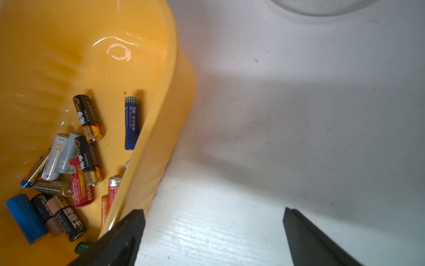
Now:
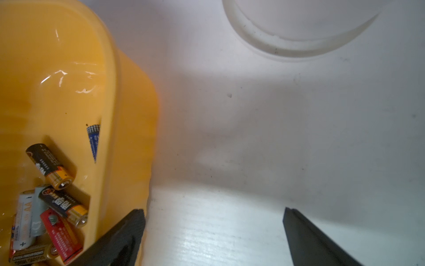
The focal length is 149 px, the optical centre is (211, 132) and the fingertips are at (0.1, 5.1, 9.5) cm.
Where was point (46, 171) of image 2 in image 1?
[85, 122]
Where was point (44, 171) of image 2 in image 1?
[83, 121]
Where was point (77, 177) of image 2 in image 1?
[106, 137]
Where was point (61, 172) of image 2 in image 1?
[96, 128]
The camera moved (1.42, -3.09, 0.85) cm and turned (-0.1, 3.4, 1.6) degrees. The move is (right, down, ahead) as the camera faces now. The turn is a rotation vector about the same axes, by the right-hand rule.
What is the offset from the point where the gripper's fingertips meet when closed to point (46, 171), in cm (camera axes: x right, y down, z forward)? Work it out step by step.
In image 1: (85, 122)
Lens distortion: small, but non-square pixels can throw off triangulation
Depth by eye: about 13.4 cm
Right of the camera: about -14.9 cm
Down from the camera: about 3.3 cm
From the fingertips = (right, down, depth) - fingertips = (-14.9, 3.3, 13.4) - (0.1, 5.1, 9.5) = (-15.0, -1.8, 3.9) cm
Between the fingers? no
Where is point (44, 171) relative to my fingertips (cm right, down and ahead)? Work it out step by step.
In image 1: (83, 121)
Lens distortion: small, but non-square pixels can throw off triangulation
Depth by eye: about 13.4 cm
Right of the camera: about -15.2 cm
Down from the camera: about 3.3 cm
From the fingertips = (right, down, depth) - fingertips = (-15.2, 3.3, 13.4) - (0.1, 5.1, 9.5) = (-15.3, -1.8, 3.9) cm
Between the fingers? no
